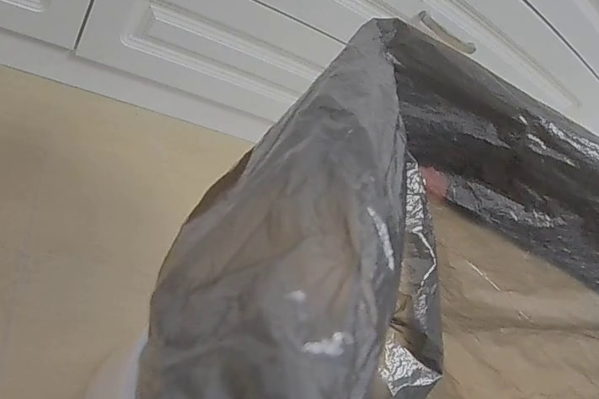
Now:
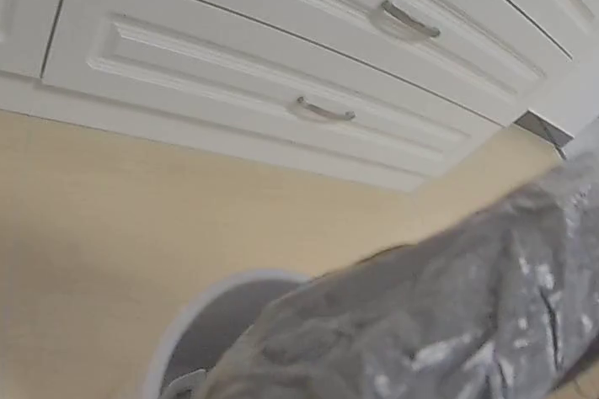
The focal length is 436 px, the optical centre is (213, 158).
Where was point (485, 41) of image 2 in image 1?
[521, 63]
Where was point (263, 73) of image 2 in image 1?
[293, 68]
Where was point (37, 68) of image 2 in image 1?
[72, 40]
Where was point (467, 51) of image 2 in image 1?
[501, 71]
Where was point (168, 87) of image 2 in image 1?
[198, 71]
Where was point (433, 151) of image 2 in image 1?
hidden
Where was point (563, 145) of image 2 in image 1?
hidden
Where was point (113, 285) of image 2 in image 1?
[122, 256]
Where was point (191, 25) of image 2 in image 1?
[226, 15]
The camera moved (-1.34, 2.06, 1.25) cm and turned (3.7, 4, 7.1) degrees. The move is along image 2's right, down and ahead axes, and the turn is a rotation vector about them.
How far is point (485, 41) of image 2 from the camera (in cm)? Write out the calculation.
Match in image 1: (521, 63)
Lens distortion: too large to triangulate
Depth by eye ≈ 56.5 cm
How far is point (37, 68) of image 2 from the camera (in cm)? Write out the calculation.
Match in image 1: (72, 40)
Lens distortion: too large to triangulate
Depth by eye ≈ 51.8 cm
